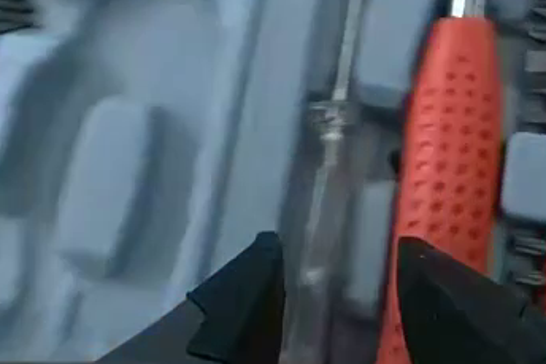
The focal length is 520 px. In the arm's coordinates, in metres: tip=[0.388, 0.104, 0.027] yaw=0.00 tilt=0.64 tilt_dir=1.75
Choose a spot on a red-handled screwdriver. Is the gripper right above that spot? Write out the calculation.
Red-handled screwdriver: at (445, 180)
Spot straight below the gripper: (342, 266)
Gap right in the image ≈ 0.026 m
Gap up in the image ≈ 0.019 m
Image right, in the arm's axes = (cos(yaw), sin(yaw)) = (cos(0.00), sin(0.00)) = (1.000, 0.000)
Image up, in the arm's axes = (-sin(yaw), cos(yaw)) = (0.000, 1.000)
Move = gap right × image right + gap up × image up = 0.026 × (1.000, 0.000) + 0.019 × (0.000, 1.000) = (0.026, 0.019) m
New position = tip + move = (0.388, 0.104) + (0.026, 0.019) = (0.414, 0.123) m
Distance to move = √(0.026² + 0.019²) = 0.032 m
Lined up (within 0.02 m)? 0.032 ≥ 0.02, so no
